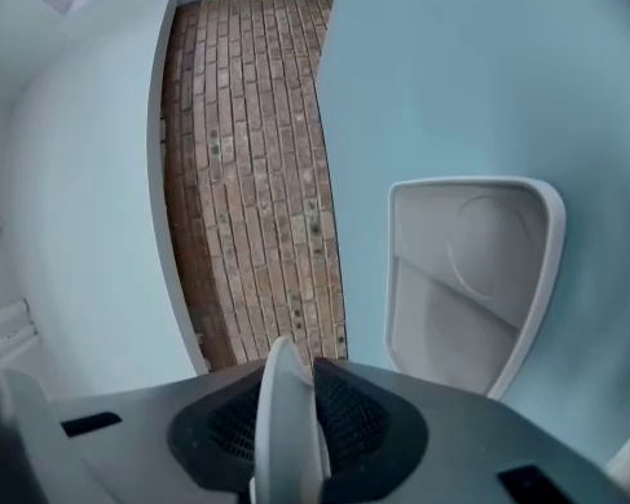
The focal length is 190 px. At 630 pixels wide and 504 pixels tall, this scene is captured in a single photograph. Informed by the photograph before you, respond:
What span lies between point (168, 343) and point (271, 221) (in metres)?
0.689

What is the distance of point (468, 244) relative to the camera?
169mm

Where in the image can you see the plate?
(283, 460)

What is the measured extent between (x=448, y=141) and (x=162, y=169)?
39.40 inches

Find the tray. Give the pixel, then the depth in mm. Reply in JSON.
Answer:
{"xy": [474, 279], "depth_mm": 164}

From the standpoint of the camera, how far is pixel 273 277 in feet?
2.677

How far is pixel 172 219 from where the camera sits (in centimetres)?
73.3

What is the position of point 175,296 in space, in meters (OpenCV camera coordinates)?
(-0.568, 0.175, 0.671)

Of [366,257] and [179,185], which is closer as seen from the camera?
[366,257]

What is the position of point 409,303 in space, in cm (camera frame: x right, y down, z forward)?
(15.4, 8.1, 29.6)

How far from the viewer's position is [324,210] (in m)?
0.807

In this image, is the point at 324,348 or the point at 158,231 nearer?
the point at 158,231

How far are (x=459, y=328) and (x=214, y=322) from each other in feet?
3.024

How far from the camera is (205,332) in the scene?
0.806 m

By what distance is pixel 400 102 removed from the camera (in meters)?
0.265

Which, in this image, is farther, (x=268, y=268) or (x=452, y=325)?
(x=268, y=268)

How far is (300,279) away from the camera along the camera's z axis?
83.0cm

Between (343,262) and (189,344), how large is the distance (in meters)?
0.750

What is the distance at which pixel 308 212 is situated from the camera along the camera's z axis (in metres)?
0.802
